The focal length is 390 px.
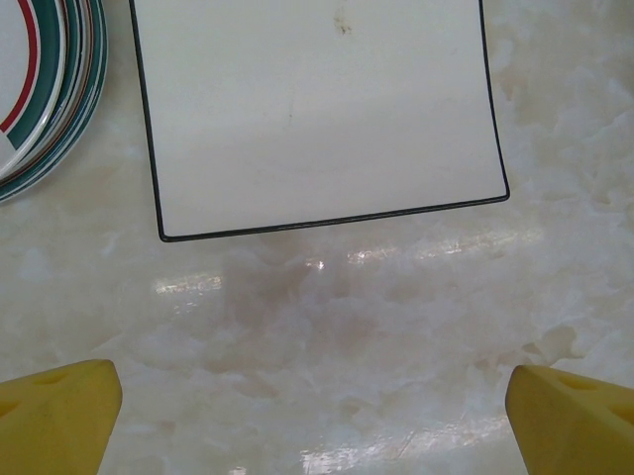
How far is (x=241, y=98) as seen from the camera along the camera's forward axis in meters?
0.251

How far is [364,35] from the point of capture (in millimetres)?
255

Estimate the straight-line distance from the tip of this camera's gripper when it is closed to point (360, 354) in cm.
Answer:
17.6

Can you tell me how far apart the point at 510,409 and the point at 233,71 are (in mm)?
238

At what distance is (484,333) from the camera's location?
26.7 centimetres

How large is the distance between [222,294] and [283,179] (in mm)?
85

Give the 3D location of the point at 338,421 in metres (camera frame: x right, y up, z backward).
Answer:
(0.019, -0.122, -0.262)

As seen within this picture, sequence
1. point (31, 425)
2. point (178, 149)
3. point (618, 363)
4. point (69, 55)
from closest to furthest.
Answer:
point (31, 425), point (69, 55), point (178, 149), point (618, 363)

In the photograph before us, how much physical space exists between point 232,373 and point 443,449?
155mm

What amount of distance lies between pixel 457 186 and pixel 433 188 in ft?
0.055

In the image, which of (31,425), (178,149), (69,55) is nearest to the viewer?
(31,425)

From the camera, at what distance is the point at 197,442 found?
10.06 inches

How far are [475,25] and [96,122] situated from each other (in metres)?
0.257

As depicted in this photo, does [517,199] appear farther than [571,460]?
Yes

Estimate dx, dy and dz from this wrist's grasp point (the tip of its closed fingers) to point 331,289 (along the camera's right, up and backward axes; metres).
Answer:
(0.013, 0.002, -0.165)

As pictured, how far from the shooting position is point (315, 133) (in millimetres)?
255

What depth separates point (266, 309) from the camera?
25.6 centimetres

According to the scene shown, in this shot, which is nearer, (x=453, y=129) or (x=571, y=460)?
(x=571, y=460)

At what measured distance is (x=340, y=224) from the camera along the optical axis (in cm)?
25.8

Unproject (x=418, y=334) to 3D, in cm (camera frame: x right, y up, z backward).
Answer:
(7.3, -6.4, -26.4)

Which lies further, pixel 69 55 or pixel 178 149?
pixel 178 149

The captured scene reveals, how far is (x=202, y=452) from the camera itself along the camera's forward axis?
256 mm

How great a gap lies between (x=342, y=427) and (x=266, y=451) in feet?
0.173

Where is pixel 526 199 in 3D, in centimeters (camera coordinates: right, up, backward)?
(14.9, 2.9, -26.7)

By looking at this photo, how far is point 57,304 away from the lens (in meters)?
0.247

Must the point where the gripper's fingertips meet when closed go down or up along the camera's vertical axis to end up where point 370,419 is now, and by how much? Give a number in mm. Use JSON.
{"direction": "down", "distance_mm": 87}

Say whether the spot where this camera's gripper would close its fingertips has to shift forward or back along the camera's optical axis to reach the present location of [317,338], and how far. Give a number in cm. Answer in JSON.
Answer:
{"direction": "forward", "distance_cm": 16.5}
